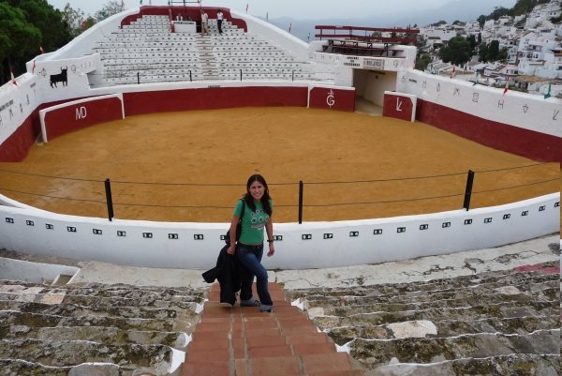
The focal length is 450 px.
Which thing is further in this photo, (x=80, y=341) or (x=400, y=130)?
(x=400, y=130)

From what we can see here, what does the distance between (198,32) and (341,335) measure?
23286mm

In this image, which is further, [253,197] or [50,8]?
[50,8]

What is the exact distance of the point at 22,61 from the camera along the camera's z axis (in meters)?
29.5

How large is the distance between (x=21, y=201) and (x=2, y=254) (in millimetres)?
1906

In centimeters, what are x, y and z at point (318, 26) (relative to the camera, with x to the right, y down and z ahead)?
(181, -769, 2133)

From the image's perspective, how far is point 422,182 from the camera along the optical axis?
31.4 feet

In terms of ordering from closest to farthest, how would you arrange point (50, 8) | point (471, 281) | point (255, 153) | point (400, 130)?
point (471, 281) < point (255, 153) < point (400, 130) < point (50, 8)

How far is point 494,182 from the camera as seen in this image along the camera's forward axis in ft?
31.8

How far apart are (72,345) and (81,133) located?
1205 centimetres

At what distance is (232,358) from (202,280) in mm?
3167

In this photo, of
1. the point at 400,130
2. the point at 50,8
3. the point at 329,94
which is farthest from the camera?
the point at 50,8

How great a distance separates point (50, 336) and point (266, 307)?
200 cm

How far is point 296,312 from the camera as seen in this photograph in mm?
4586

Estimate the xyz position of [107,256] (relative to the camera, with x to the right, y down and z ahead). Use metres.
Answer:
(-2.52, 0.99, 6.50)

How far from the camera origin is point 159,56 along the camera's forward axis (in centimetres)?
2005

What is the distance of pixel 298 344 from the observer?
3418 mm

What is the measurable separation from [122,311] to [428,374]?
9.19 feet

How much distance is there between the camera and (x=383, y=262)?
6.70 metres

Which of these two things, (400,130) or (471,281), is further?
(400,130)

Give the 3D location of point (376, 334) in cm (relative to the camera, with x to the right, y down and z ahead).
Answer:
(75, 115, 350)

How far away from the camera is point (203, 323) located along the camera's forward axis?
407 cm

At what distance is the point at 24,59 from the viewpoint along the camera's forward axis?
2909 cm
